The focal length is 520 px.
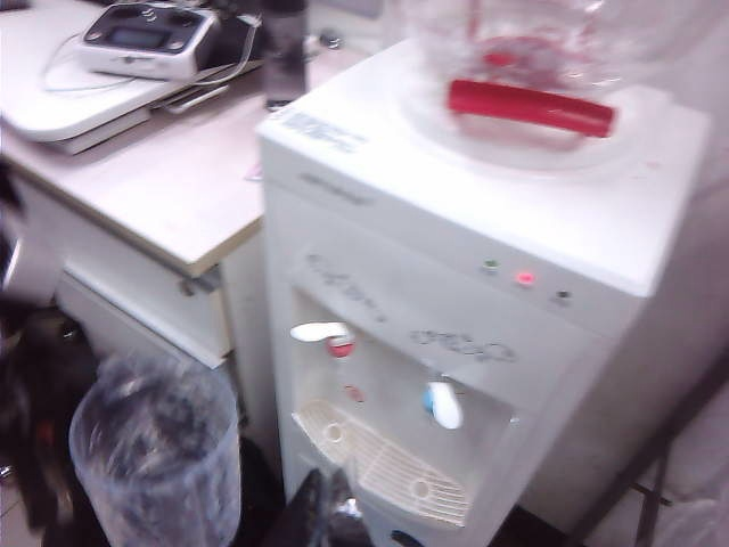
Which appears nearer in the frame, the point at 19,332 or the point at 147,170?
the point at 19,332

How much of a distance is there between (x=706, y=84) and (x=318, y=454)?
1.837 feet

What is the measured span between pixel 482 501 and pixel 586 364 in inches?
9.50

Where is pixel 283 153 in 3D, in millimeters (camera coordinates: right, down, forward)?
(-66, -90, 392)

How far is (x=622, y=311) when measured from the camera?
0.308 m

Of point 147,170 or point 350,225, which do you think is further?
point 147,170

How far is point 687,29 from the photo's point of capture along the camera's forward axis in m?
0.302

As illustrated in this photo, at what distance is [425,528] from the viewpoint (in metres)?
0.616

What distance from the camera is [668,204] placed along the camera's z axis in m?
0.352

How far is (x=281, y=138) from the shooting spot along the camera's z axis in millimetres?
388

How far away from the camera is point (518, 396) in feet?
1.297

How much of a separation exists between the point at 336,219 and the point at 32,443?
0.237m

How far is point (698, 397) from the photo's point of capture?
656mm

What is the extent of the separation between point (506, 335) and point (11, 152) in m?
0.697

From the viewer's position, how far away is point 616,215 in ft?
1.114

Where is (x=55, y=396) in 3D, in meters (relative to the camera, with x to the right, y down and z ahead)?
(-0.155, 0.061, 0.255)

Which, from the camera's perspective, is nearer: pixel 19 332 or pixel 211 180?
pixel 19 332

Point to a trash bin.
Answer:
(160, 456)
